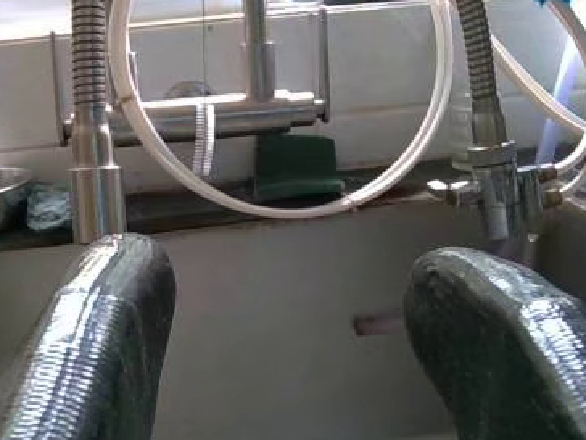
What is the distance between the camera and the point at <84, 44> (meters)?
Close to 0.269 meters.
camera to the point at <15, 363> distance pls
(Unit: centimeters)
It's roughly 6.3 centimeters from the lens.
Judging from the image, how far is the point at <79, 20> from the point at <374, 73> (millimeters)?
roughly 290 millimeters
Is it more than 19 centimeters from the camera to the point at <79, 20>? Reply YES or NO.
YES.
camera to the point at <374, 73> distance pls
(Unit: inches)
About 20.1 inches from the camera.
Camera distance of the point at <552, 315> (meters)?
Roughly 0.072 meters.
